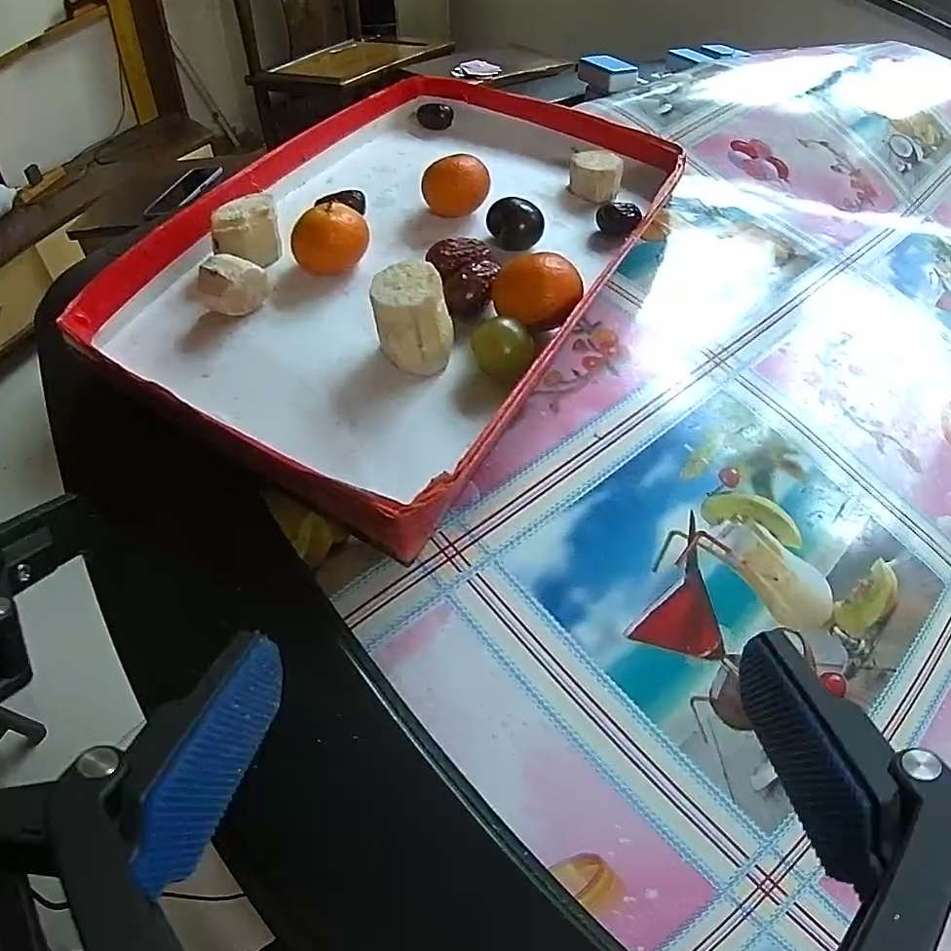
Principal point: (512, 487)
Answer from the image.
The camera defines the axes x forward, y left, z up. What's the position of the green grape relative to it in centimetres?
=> [21.9, 0.2, 4.8]
